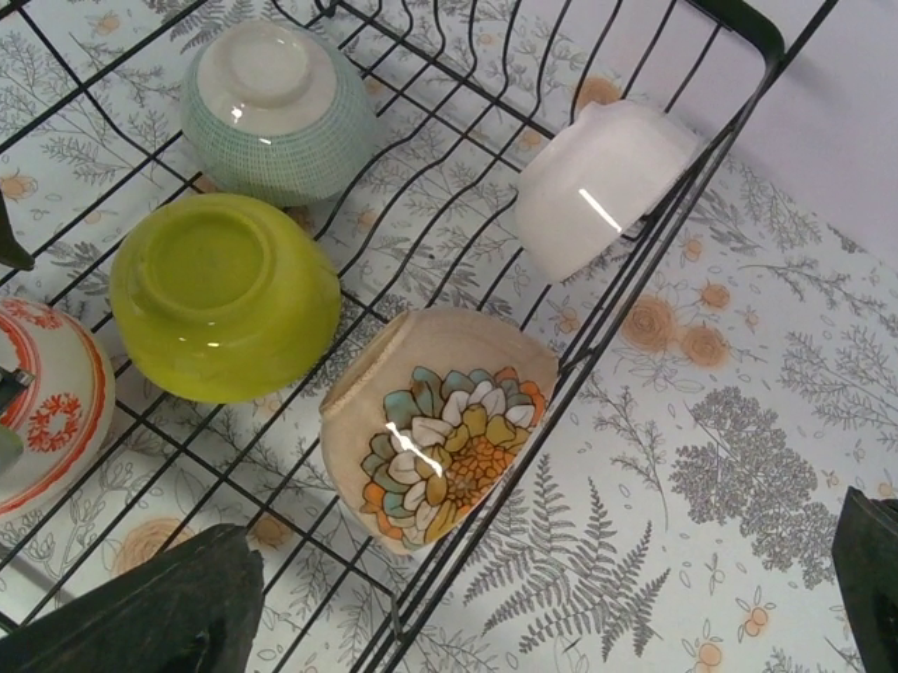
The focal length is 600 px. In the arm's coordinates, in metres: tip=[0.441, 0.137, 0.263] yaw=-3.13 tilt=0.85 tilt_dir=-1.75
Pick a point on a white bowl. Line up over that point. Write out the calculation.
White bowl: at (608, 167)
Where the gripper would land: (455, 579)
Gap right in the image: about 0.056 m
Gap up in the image: about 0.181 m
Image right, in the arm's axes = (cos(yaw), sin(yaw)) = (cos(-3.13), sin(-3.13)) = (-1.000, -0.012)
Image up, in the arm's axes = (-sin(yaw), cos(yaw)) = (0.012, -1.000)
Move = gap right * image right + gap up * image up = 0.056 * (-1.000, -0.012) + 0.181 * (0.012, -1.000) = (-0.054, -0.182) m
Target = tip + move = (0.441, 0.137) + (-0.054, -0.182) = (0.387, -0.045) m
Distance to move = sqrt((-0.054)^2 + (-0.182)^2) = 0.190 m
Lined up to begin with (within 0.02 m)? 0.190 >= 0.02, so no
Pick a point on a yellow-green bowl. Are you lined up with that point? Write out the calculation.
Yellow-green bowl: at (223, 279)
Where the gripper would land: (455, 579)
Gap right in the image: about -0.121 m
Gap up in the image: about 0.131 m
Image right, in the arm's axes = (cos(yaw), sin(yaw)) = (cos(-3.13), sin(-3.13)) = (-1.000, -0.012)
Image up, in the arm's axes = (-sin(yaw), cos(yaw)) = (0.012, -1.000)
Move = gap right * image right + gap up * image up = -0.121 * (-1.000, -0.012) + 0.131 * (0.012, -1.000) = (0.123, -0.130) m
Target = tip + move = (0.441, 0.137) + (0.123, -0.130) = (0.564, 0.007) m
Distance to move = sqrt(0.123^2 + (-0.130)^2) = 0.179 m
Lined up (within 0.02 m)? 0.179 >= 0.02, so no
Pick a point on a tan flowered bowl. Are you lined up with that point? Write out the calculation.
Tan flowered bowl: at (434, 405)
Where the gripper would land: (455, 579)
Gap right in the image: about -0.018 m
Gap up in the image: about 0.058 m
Image right, in the arm's axes = (cos(yaw), sin(yaw)) = (cos(-3.13), sin(-3.13)) = (-1.000, -0.012)
Image up, in the arm's axes = (-sin(yaw), cos(yaw)) = (0.012, -1.000)
Move = gap right * image right + gap up * image up = -0.018 * (-1.000, -0.012) + 0.058 * (0.012, -1.000) = (0.019, -0.058) m
Target = tip + move = (0.441, 0.137) + (0.019, -0.058) = (0.460, 0.079) m
Distance to move = sqrt(0.019^2 + (-0.058)^2) = 0.061 m
Lined up (within 0.02 m)? 0.061 >= 0.02, so no
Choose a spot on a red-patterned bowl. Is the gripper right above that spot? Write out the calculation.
Red-patterned bowl: at (25, 335)
Where the gripper would land: (455, 579)
Gap right in the image: about -0.198 m
Gap up in the image: about 0.097 m
Image right, in the arm's axes = (cos(yaw), sin(yaw)) = (cos(-3.13), sin(-3.13)) = (-1.000, -0.012)
Image up, in the arm's axes = (-sin(yaw), cos(yaw)) = (0.012, -1.000)
Move = gap right * image right + gap up * image up = -0.198 * (-1.000, -0.012) + 0.097 * (0.012, -1.000) = (0.199, -0.095) m
Target = tip + move = (0.441, 0.137) + (0.199, -0.095) = (0.640, 0.042) m
Distance to move = sqrt(0.199^2 + (-0.095)^2) = 0.221 m
Lined up (within 0.02 m)? 0.221 >= 0.02, so no
